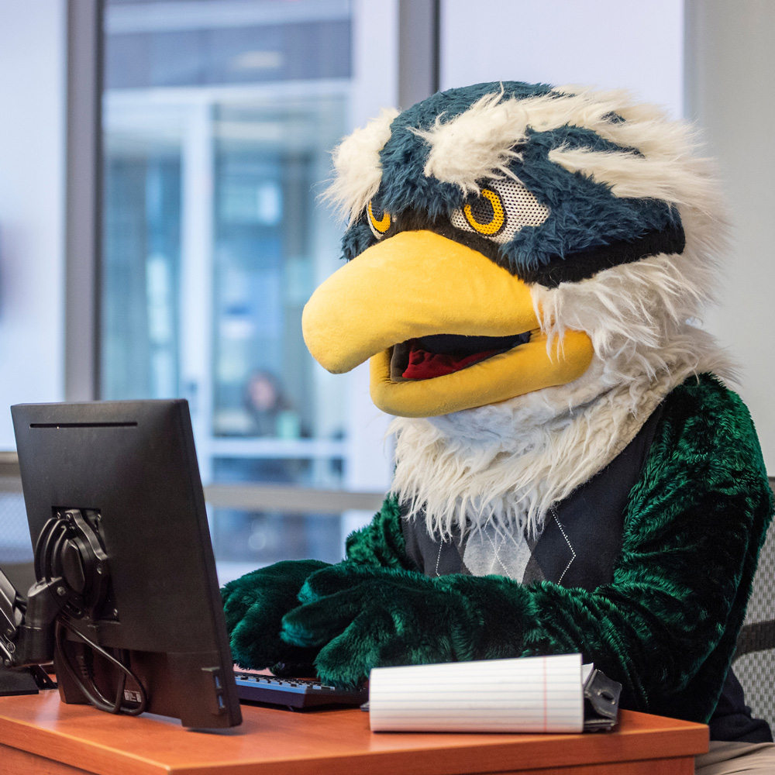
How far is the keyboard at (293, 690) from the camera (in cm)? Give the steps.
Endpoints: (236, 685), (366, 701)
Actual size ≈ 14.5 cm
Size in the image = √((366 − 236)² + (701 − 685)²) = 131 px
Focal length ≈ 2250 px
Depth = focal length × actual size / size in the image = 2250 × 14.5 / 131 = 249.0 cm
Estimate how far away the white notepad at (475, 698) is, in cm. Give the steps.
Endpoints: (368, 693), (583, 693)
Actual size ≈ 22.3 cm
Size in the image = 583 − 368 = 215 px
Depth = focal length × actual size / size in the image = 2250 × 22.3 / 215 = 233.4 cm
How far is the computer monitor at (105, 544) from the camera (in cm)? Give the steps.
Endpoints: (120, 401), (120, 713)
Actual size ≈ 33.5 cm
Size in the image = 713 − 401 = 312 px
Depth = focal length × actual size / size in the image = 2250 × 33.5 / 312 = 241.6 cm
